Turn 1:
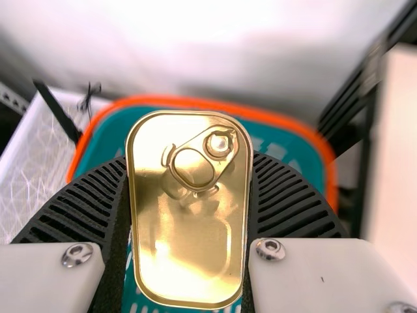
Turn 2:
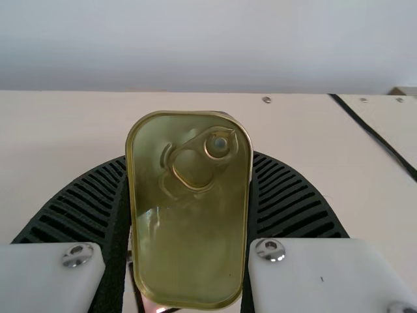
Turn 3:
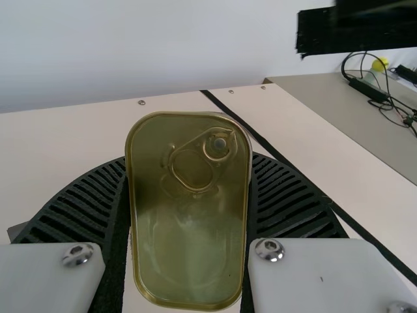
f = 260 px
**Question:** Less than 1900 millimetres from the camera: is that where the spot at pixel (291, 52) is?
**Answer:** yes

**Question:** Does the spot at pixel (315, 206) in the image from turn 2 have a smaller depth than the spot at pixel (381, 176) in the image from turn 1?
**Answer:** yes

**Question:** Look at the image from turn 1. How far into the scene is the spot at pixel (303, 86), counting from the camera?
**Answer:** 437 millimetres

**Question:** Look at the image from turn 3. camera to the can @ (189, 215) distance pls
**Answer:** 113 millimetres

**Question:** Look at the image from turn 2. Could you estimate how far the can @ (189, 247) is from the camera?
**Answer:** 112 millimetres

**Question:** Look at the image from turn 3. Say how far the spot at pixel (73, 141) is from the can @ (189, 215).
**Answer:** 327 millimetres

